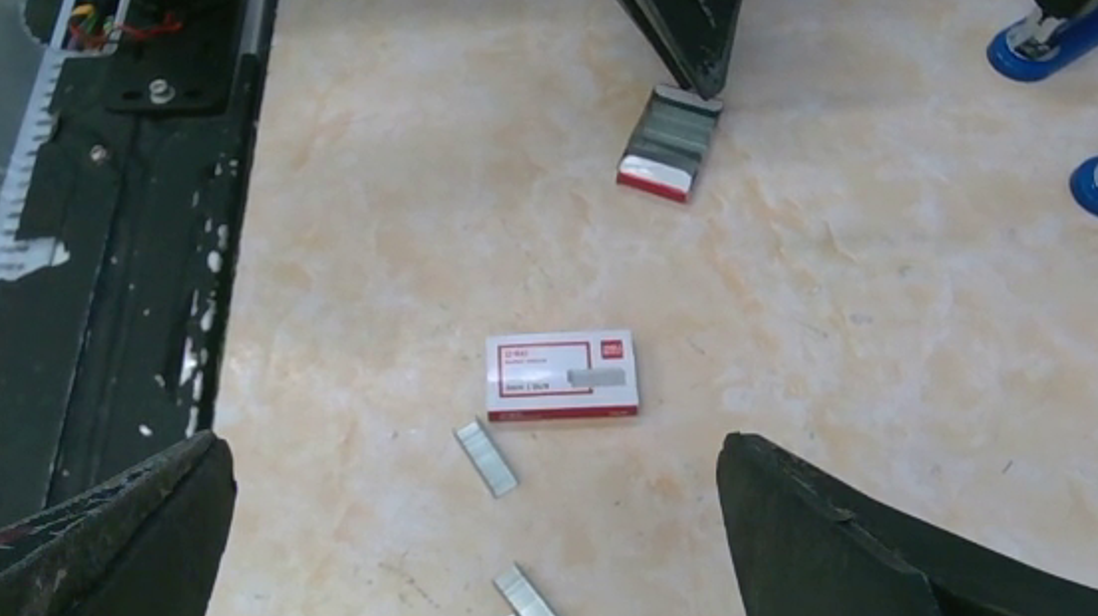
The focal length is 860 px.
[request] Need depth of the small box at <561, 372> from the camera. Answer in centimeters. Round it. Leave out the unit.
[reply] 40
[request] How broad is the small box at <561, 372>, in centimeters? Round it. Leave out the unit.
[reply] 4
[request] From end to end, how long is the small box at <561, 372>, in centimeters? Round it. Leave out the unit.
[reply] 7
